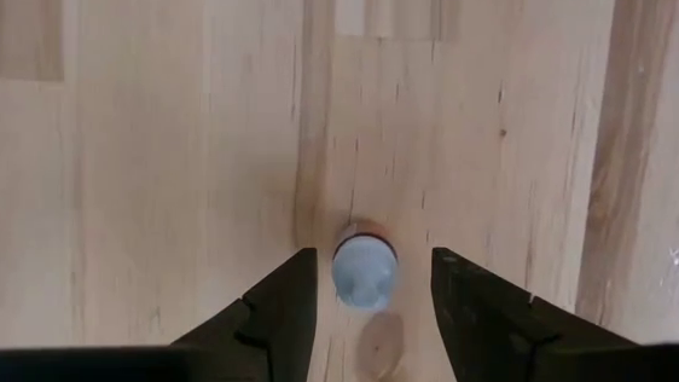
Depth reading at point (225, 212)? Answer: 13.7 cm
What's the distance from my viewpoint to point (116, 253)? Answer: 14.2 cm
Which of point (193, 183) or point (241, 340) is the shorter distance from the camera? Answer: point (241, 340)
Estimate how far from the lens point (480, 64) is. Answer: 12.7 cm
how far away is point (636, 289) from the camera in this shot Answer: 13.0 cm
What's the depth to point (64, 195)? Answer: 14.1 cm
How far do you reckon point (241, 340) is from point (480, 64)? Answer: 11.1 cm
